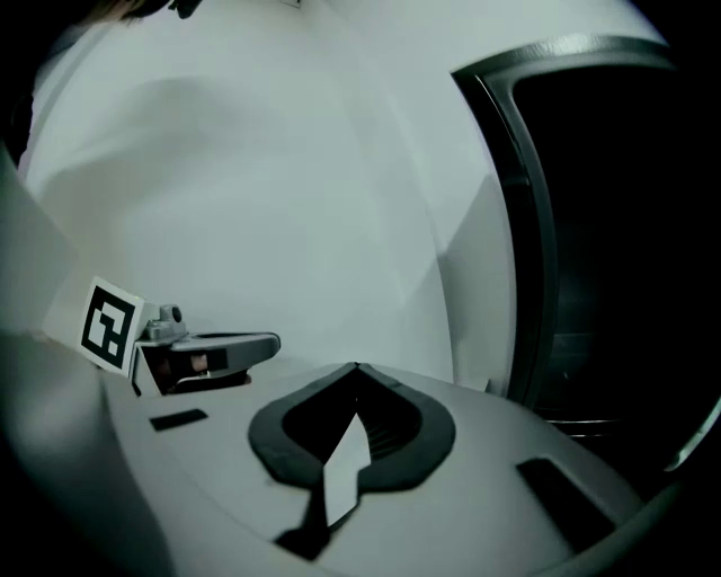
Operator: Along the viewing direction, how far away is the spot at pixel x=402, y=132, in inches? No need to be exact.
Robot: 15 inches.
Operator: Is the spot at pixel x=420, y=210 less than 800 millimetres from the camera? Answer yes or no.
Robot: Yes.
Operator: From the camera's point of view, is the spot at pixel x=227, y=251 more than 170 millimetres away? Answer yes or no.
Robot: Yes.
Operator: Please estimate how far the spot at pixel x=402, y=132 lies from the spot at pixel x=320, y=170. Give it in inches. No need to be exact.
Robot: 11 inches.
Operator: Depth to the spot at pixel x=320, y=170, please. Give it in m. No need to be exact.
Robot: 0.38 metres.
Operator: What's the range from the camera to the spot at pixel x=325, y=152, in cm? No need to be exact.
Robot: 39 centimetres.
